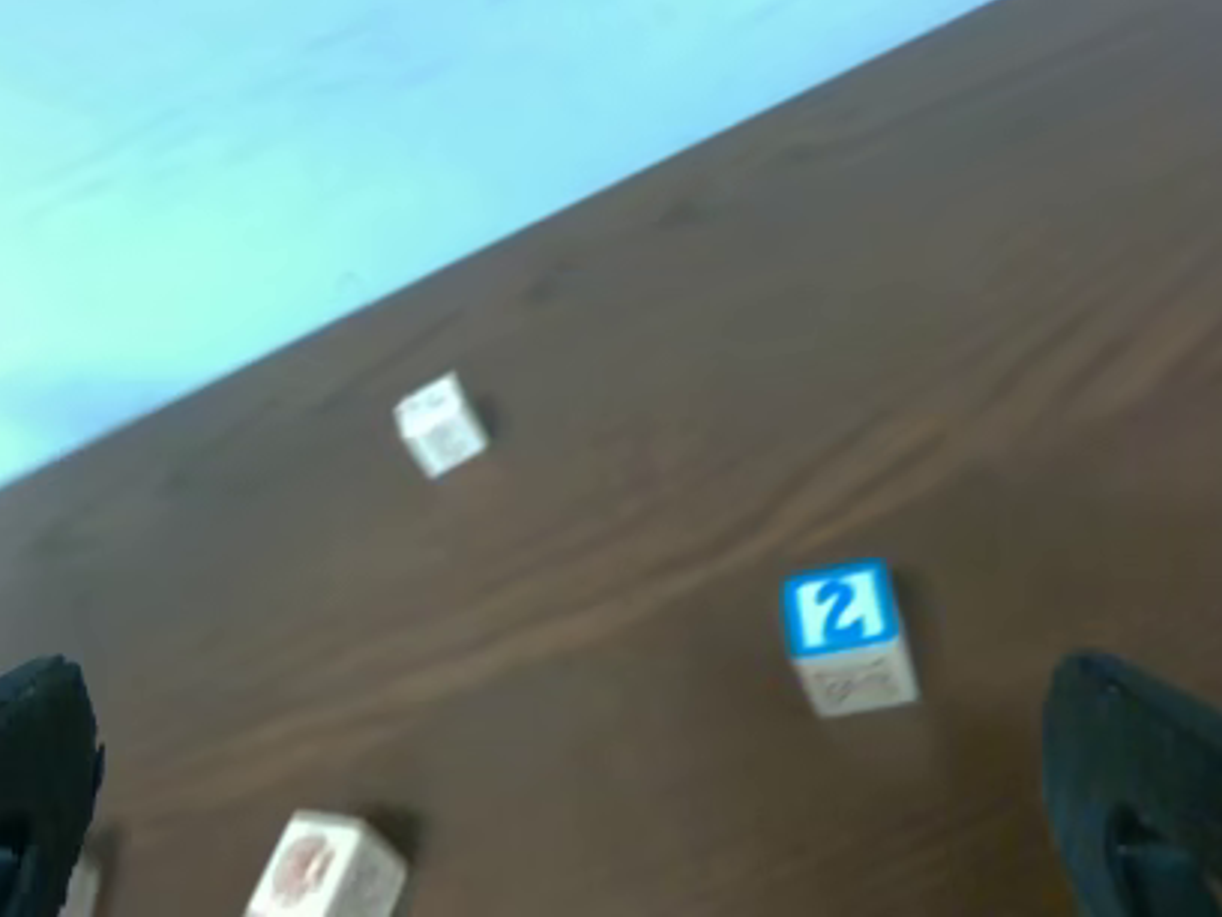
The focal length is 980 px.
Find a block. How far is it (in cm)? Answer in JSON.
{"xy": [840, 600], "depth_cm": 28.0}
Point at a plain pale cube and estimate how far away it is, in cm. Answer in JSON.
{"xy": [333, 867], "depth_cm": 28.3}
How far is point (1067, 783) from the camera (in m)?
0.088
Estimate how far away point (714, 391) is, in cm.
42.6
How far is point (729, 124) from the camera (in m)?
0.631
